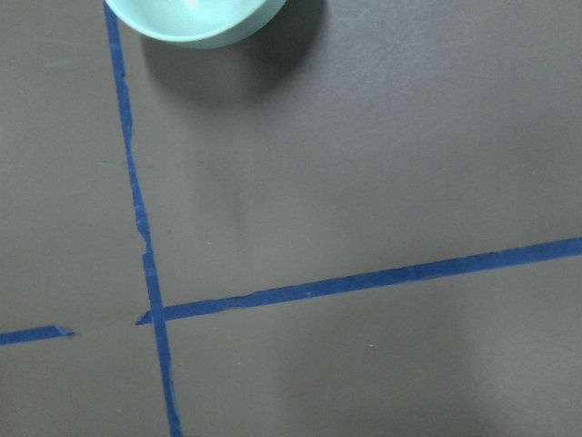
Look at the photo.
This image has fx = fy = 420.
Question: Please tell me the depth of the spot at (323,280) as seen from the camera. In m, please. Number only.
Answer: 0.276

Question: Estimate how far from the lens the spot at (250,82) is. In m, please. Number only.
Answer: 0.287

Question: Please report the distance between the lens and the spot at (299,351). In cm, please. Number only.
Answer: 27.9

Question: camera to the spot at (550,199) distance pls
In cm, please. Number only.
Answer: 24.3

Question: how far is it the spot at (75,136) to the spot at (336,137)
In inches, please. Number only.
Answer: 7.9

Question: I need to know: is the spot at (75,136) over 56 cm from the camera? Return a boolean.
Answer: false

